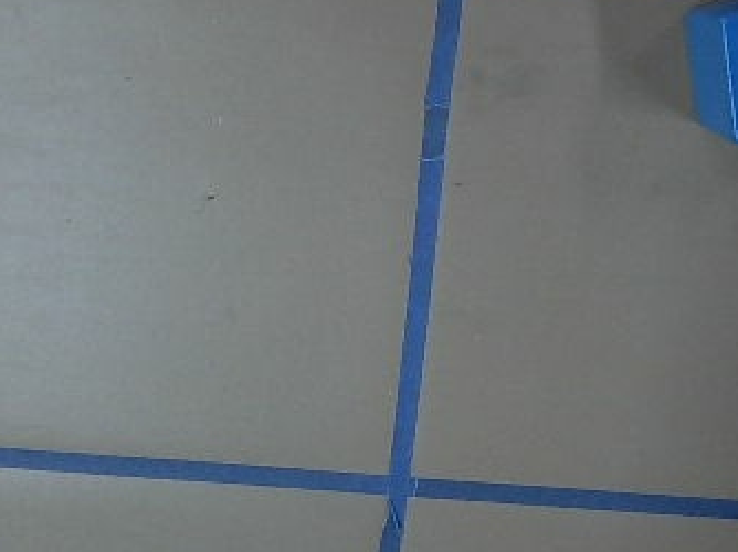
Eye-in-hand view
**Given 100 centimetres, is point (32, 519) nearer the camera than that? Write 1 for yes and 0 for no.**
1

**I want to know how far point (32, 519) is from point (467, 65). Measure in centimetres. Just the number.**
28.8

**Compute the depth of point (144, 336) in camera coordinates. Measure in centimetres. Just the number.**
46.2

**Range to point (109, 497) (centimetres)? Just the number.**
48.6

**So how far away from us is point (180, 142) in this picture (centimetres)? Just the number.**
43.6

